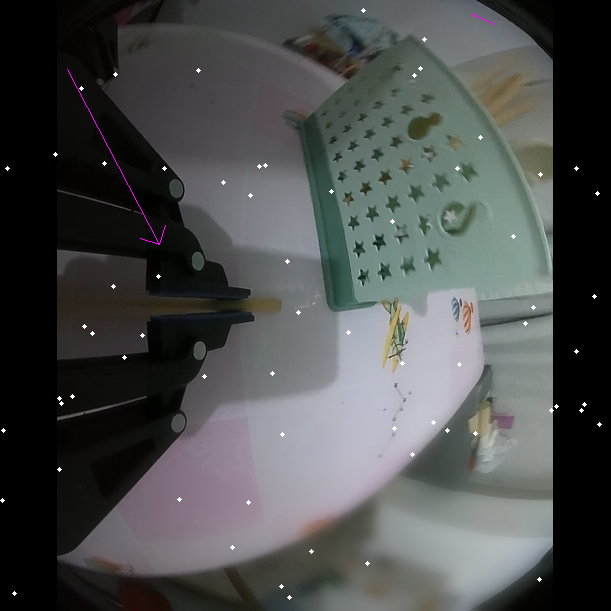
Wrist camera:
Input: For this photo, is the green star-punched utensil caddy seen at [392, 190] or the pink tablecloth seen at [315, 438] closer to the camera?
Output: The green star-punched utensil caddy.
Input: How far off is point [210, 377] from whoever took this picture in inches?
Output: 4.5 inches.
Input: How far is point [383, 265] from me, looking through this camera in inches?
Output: 5.1 inches.
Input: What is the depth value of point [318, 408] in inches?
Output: 5.9 inches.
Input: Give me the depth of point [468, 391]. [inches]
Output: 13.8 inches.
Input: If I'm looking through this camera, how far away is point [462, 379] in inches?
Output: 12.6 inches.
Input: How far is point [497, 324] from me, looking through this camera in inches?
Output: 28.0 inches.
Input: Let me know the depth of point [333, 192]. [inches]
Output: 6.0 inches.
